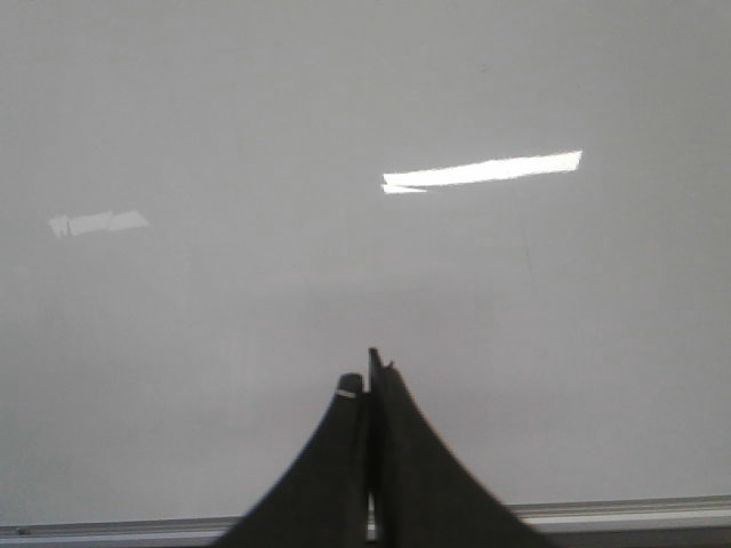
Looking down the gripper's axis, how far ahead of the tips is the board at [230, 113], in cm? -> The board at [230, 113] is 27.2 centimetres ahead.
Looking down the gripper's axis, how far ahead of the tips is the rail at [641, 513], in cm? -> The rail at [641, 513] is 16.3 centimetres ahead.
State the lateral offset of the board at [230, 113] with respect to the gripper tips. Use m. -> Something like 0.089 metres to the left.
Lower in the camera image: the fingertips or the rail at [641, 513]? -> In the camera image, the rail at [641, 513] appears lower than the fingertips.
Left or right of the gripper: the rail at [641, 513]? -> Going by the photo, right.
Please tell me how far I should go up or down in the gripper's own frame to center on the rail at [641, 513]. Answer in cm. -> It's 18.4 centimetres down in the gripper's frame.
